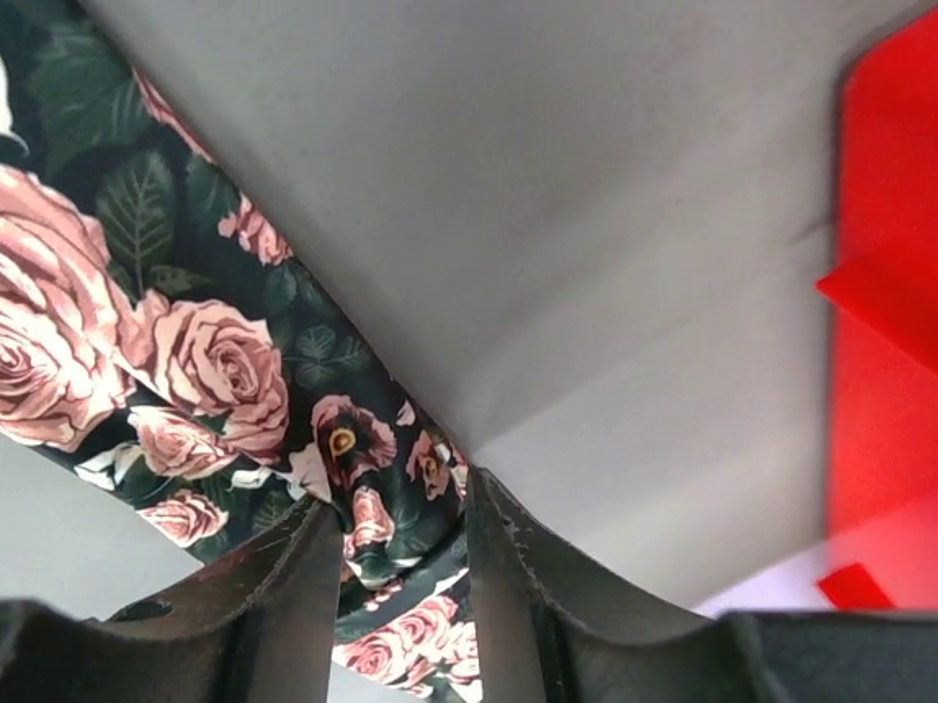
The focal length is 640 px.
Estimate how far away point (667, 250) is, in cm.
12.7
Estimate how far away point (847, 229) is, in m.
0.133
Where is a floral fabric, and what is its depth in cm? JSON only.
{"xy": [102, 301], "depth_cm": 9.4}
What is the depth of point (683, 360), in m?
0.152
